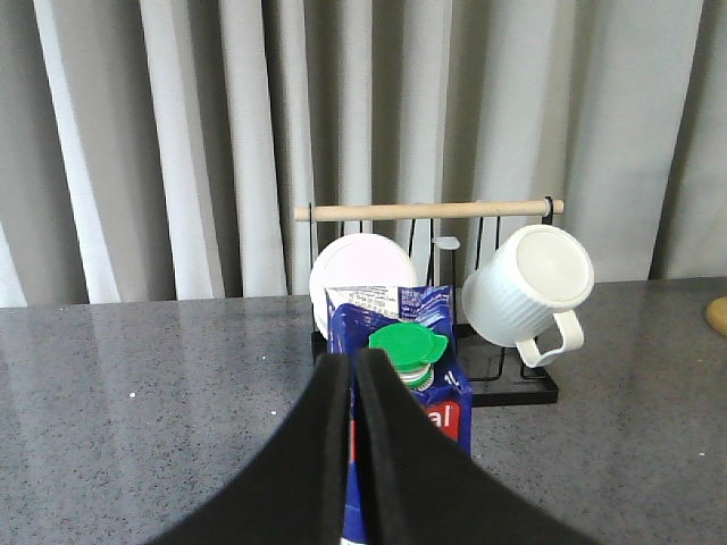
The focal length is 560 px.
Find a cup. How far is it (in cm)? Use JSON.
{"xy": [536, 278], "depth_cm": 43.6}
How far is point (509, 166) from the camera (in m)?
0.683
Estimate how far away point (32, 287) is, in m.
0.685
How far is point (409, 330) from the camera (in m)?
0.250
